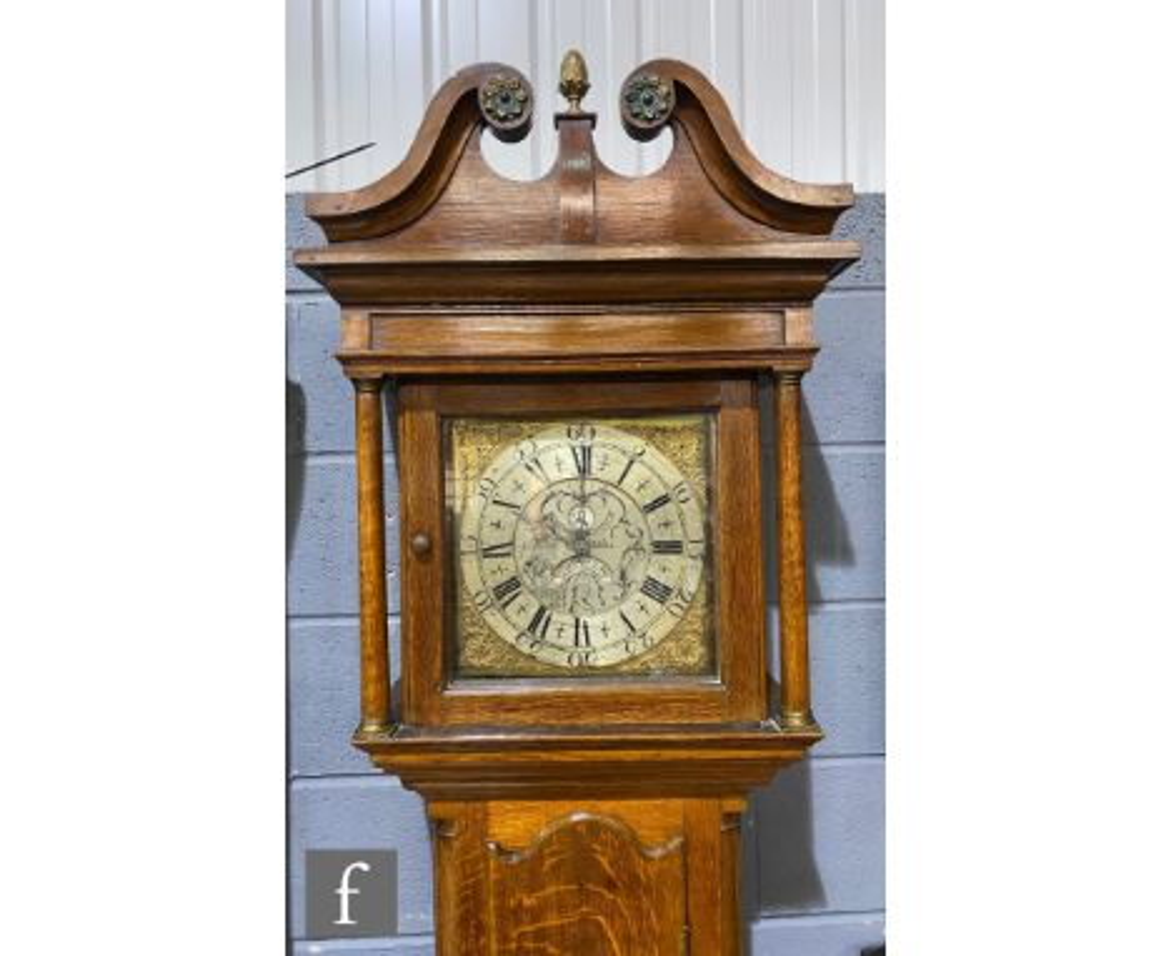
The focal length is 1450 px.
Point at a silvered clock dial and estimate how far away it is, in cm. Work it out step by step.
Position in the image: (581, 546)
Opposite edges: (449, 449), (709, 634)
Span in the image = √((709 - 449)² + (634 - 449)²) = 319 px
True span ≈ 35.2 cm
Depth = focal length × true span / span in the image = 1450 × 35.2 / 319 = 160.0 cm
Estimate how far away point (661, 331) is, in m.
1.567
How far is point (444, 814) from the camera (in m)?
1.606
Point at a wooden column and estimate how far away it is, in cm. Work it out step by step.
Position in the image: (371, 556)
Opposite edges: (369, 379), (376, 732)
Span in the image = √((376 - 369)² + (732 - 379)²) = 353 px
True span ≈ 38.2 cm
Depth = focal length × true span / span in the image = 1450 × 38.2 / 353 = 156.9 cm
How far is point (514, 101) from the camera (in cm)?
155.4
